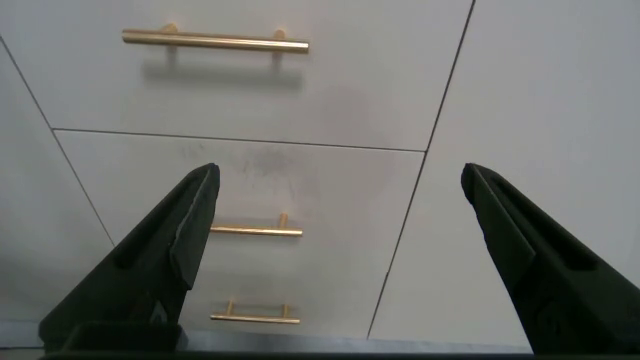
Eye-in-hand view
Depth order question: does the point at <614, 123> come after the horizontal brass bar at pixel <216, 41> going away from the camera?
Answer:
yes
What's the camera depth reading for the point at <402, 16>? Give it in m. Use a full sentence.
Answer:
The camera is separated from the point at <402, 16> by 0.266 m.
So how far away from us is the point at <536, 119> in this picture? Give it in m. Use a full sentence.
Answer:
From where the picture was taken, the point at <536, 119> is about 0.333 m away.
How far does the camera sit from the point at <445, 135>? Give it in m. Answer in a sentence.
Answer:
The distance from the camera to the point at <445, 135> comes out to 0.347 m.
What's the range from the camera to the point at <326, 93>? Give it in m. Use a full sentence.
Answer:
The image puts the point at <326, 93> at a depth of 0.315 m.
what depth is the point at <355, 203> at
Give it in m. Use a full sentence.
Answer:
The distance between the lens and the point at <355, 203> is 0.416 m.
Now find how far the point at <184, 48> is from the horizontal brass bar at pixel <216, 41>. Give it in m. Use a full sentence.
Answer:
Between the horizontal brass bar at pixel <216, 41> and the point at <184, 48>, the distance is 0.050 m.
